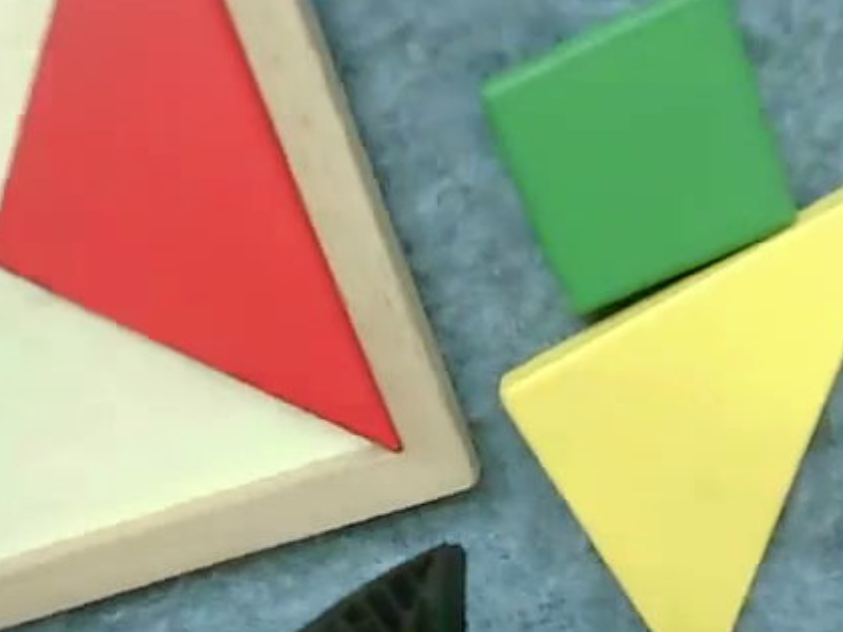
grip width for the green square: 3.5 cm
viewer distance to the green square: 12.4 cm
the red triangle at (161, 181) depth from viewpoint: 13.0 cm
